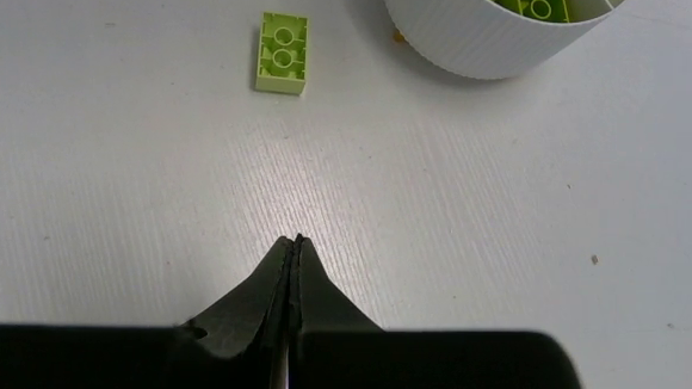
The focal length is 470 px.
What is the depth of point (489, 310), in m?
0.32
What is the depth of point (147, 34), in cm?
31.2
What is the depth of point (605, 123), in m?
0.36
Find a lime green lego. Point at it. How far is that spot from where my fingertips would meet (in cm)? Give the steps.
Where the fingertips would meet: pixel (294, 249), depth ≈ 14.9 cm
Lime green lego: pixel (280, 73), depth ≈ 31.0 cm
Forward = object depth - fingertip depth = 31.0 - 14.9 = 16.1 cm
Right of the fingertips ≈ -1.6 cm
Down from the fingertips ≈ -9.9 cm
Distance = √(forward² + right² + down²) = √(16.1² + (-1.6)² + (-9.9)²) = 19.0 cm
